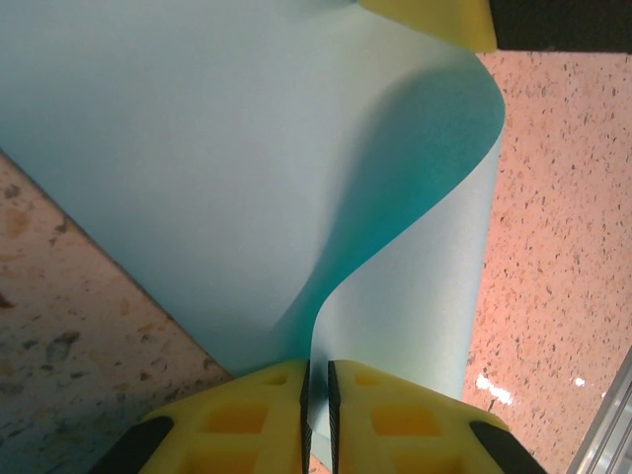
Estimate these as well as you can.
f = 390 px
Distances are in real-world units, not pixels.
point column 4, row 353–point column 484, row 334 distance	13.6 centimeters
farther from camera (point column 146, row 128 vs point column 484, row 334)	Point column 484, row 334
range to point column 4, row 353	6.1 centimeters
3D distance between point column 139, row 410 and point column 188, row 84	6.3 centimeters
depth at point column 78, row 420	6.8 centimeters
